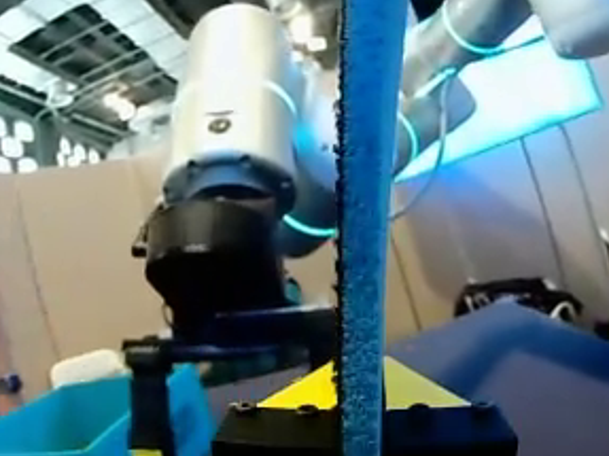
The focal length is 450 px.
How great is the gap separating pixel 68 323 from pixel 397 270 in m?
1.85

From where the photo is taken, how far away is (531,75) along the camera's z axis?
155.2 centimetres

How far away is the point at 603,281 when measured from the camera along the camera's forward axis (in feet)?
6.25

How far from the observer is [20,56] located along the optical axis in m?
4.81

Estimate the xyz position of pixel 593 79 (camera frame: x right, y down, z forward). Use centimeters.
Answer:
(108.6, -55.4, 138.0)

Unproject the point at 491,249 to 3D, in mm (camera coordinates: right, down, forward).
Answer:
(920, 117, 2094)

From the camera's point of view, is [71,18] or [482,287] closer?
[482,287]

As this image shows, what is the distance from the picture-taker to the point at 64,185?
2404 millimetres

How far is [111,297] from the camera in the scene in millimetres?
2464

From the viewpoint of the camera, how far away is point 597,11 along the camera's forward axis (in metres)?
0.29

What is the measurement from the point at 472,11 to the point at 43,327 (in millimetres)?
2503

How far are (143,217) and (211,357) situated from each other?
2635 mm

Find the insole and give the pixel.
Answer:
(374, 94)

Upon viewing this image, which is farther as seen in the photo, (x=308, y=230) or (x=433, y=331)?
(x=433, y=331)

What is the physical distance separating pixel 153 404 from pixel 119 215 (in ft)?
8.54

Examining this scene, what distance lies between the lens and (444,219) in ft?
7.13

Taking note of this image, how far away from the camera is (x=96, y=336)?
2.35 m

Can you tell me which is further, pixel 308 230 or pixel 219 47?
pixel 308 230
